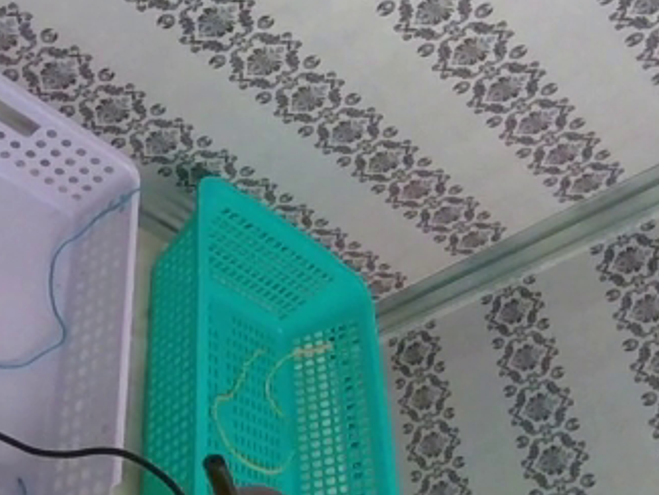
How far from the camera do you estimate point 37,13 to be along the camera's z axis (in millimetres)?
630

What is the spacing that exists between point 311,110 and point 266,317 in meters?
0.240

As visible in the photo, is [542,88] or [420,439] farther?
[420,439]

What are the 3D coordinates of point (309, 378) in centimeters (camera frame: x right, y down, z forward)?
(-2.3, 14.1, 85.4)

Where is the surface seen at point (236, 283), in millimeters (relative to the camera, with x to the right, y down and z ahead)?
(-98, 38, 832)

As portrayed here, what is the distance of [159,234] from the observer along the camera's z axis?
2.640ft

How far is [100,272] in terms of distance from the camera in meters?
0.638

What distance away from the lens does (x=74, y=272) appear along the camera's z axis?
0.661 m

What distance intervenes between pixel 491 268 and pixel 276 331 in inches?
10.33

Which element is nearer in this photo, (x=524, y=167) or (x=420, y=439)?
(x=524, y=167)

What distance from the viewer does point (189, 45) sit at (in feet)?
2.221

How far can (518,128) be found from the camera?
80.5 centimetres

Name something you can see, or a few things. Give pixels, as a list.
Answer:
- yellowish cable [217, 406]

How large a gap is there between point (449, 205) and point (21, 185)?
1.477 ft

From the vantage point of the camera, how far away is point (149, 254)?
2.552ft

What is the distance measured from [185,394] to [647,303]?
493 mm

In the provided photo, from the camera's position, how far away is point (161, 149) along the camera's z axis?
76.7 cm

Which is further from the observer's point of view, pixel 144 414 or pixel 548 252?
pixel 548 252
